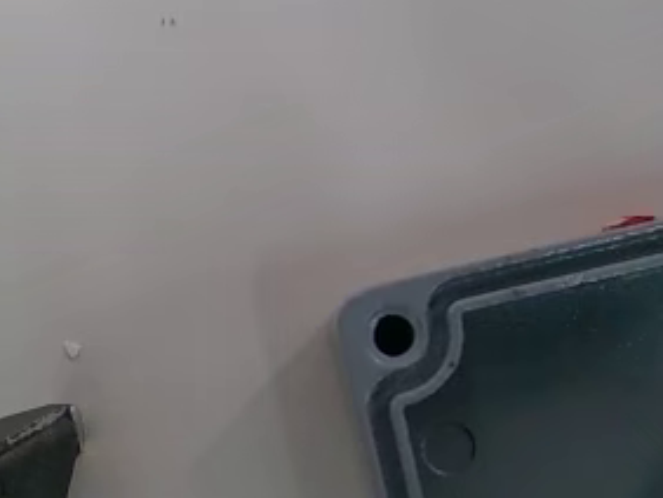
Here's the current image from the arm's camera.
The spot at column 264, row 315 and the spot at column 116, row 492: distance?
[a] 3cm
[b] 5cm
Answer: a
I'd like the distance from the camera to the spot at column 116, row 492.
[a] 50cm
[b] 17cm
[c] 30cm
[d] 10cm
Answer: d
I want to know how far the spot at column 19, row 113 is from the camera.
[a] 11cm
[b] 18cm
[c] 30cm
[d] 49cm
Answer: a
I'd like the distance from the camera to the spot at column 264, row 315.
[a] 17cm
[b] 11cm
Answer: b
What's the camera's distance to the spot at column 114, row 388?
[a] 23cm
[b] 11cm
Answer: b
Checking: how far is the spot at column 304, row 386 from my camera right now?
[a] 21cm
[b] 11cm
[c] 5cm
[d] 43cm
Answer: b
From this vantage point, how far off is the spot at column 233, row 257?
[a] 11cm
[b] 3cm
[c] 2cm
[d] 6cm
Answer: a
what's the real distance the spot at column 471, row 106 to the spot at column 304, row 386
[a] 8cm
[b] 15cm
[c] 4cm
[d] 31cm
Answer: c
